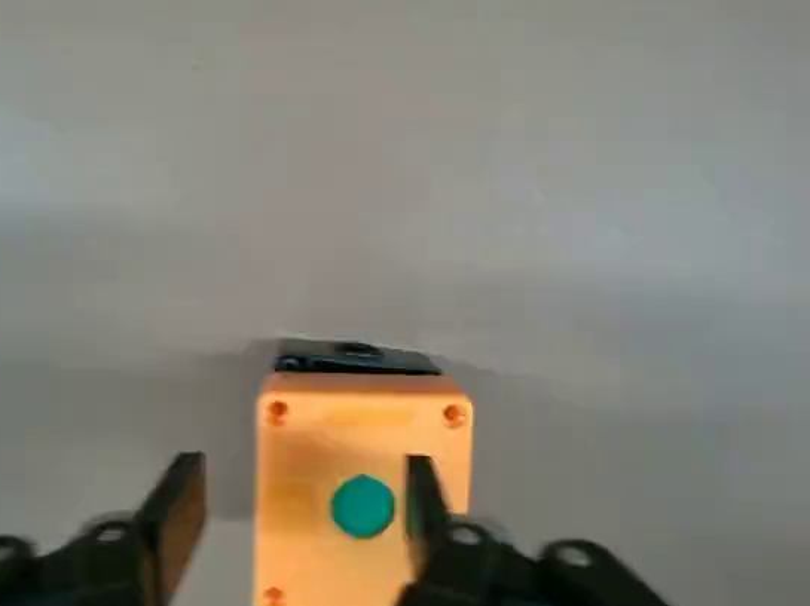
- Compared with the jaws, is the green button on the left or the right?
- Right
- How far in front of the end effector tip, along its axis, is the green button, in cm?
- 2.9 centimetres
